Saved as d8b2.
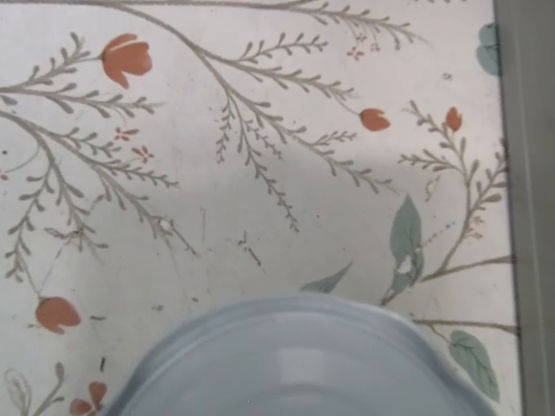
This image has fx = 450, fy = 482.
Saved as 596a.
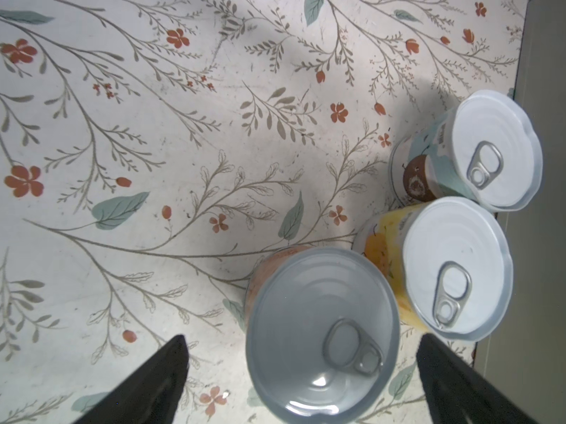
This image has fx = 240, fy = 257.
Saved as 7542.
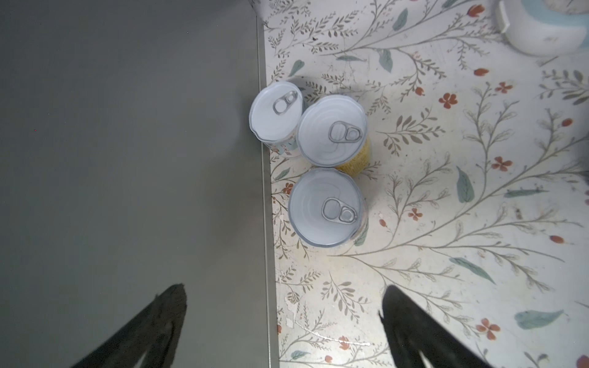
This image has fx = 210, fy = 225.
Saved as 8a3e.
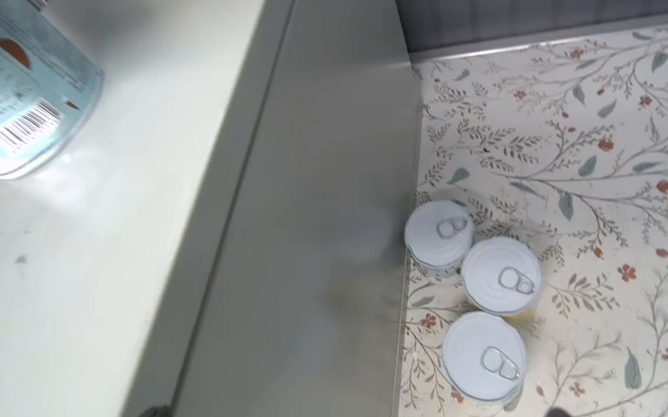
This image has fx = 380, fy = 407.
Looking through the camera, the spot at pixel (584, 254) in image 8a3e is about 39.9 cm away.
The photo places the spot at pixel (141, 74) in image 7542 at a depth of 15.2 cm.
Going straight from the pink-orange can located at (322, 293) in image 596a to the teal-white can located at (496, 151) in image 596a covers 14.2 cm.
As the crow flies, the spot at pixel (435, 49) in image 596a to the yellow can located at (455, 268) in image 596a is 20.7 cm.
